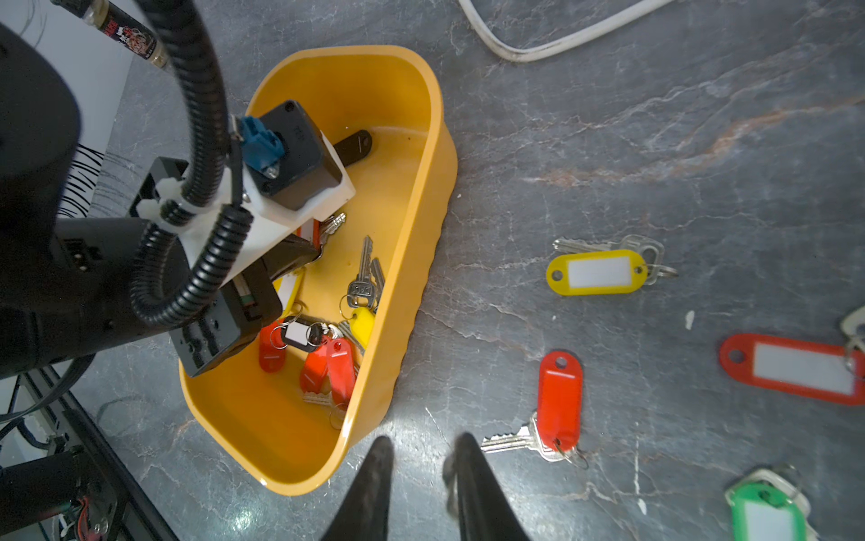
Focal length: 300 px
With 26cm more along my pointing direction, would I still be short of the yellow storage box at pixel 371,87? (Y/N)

N

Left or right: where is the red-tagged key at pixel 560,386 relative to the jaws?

right

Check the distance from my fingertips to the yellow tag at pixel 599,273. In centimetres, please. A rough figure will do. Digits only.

13

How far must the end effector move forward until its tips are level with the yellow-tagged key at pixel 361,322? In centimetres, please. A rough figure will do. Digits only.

12

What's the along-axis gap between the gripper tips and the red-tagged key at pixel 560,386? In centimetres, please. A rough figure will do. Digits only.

6

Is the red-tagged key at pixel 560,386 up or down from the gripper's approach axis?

down

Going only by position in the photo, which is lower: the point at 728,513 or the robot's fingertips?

the point at 728,513

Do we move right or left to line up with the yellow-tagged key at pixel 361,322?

left

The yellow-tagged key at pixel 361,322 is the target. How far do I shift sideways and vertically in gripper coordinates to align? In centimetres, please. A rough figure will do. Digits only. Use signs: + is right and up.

(-5, -5)

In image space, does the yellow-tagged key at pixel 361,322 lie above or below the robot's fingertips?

above

